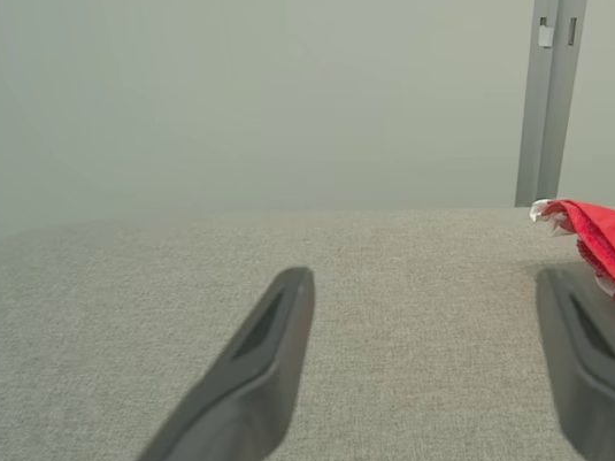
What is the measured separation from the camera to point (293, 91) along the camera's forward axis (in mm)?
775

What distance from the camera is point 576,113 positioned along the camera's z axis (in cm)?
74.6

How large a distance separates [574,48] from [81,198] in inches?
28.53

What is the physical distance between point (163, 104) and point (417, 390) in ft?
2.06

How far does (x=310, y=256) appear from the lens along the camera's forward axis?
0.42 m

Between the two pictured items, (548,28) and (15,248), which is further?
(548,28)

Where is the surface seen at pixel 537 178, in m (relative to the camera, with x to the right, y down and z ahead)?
(0.339, -0.078, 0.790)

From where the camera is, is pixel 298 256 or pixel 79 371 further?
pixel 298 256

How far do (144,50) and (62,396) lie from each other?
1.856 ft

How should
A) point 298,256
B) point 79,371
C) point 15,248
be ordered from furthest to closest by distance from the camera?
1. point 15,248
2. point 298,256
3. point 79,371

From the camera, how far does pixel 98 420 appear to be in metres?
0.29

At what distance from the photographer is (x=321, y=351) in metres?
0.32

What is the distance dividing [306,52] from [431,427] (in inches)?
23.28

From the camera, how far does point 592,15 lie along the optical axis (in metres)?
0.69

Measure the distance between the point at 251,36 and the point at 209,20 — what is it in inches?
2.10

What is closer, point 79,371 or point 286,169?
point 79,371

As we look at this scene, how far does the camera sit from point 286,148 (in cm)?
81.1

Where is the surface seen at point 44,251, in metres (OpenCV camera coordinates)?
(-0.209, 0.017, 0.494)

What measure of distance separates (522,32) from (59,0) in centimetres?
58.5

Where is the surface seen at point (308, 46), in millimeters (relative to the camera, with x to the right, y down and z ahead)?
(5, -238, 747)

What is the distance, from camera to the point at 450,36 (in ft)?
2.36

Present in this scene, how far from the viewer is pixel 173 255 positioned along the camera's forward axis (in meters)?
0.45

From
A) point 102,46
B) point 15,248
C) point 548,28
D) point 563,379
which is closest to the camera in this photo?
point 563,379
